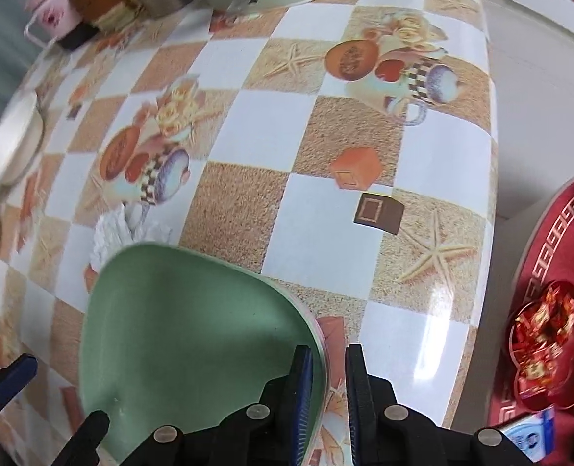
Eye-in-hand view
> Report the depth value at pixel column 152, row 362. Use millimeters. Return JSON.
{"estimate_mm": 146}
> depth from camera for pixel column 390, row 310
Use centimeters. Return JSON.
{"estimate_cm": 14.7}
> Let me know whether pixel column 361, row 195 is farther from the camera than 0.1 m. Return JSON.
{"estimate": true}
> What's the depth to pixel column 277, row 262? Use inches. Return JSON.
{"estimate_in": 6.8}
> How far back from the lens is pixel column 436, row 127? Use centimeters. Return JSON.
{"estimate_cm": 17.0}
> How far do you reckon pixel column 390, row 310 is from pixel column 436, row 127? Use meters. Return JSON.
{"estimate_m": 0.121}
